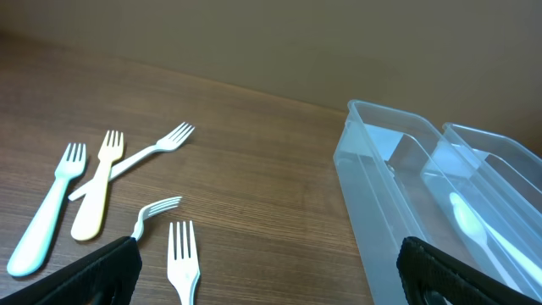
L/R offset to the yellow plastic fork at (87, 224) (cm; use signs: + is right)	-16.7
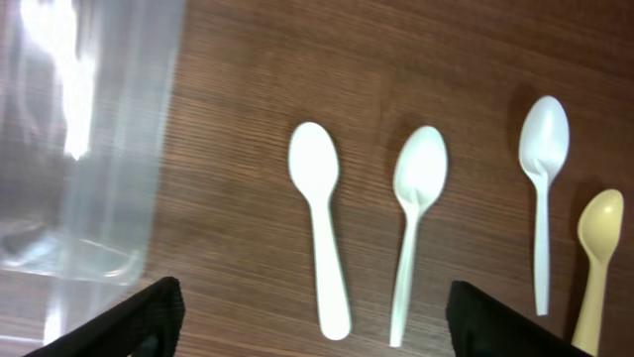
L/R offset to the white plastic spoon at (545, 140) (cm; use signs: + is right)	16.8
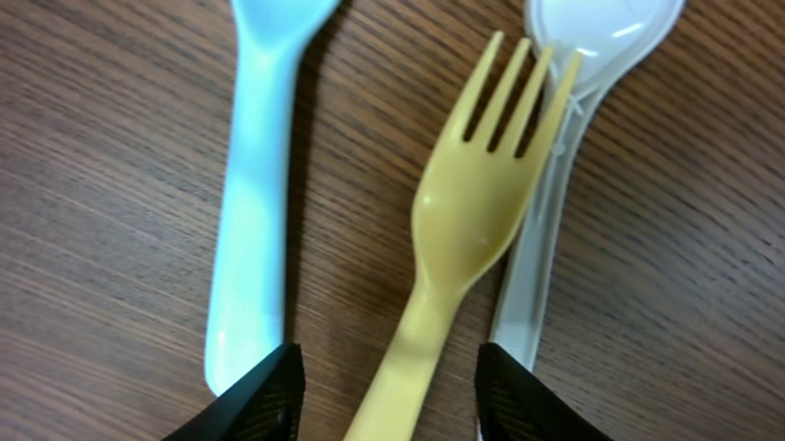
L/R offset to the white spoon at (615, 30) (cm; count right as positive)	4.7
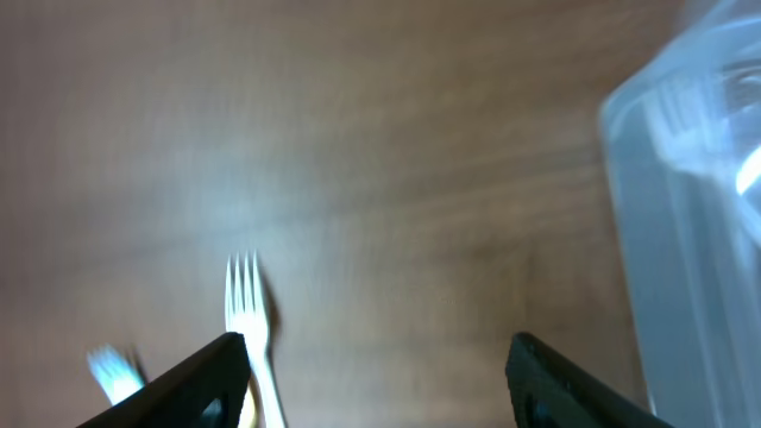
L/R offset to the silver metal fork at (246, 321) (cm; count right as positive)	-8.9
